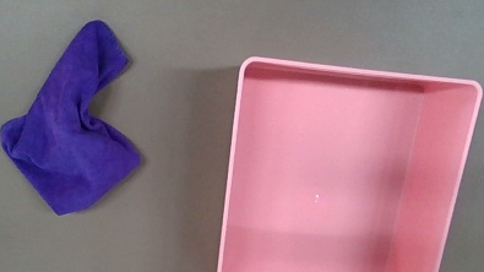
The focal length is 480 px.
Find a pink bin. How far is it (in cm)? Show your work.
Position in the image: (348, 157)
Edge pixels: (226, 202), (447, 227)
Size in pixels = sqrt((447 - 226)^2 + (227 - 202)^2) = 222 px
Actual size: about 24.9 cm
Depth = focal length * actual size / size in pixels = 480 * 24.9 / 222 = 53.8 cm
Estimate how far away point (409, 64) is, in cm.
55.0
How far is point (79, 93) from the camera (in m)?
0.514
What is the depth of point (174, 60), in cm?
54.1
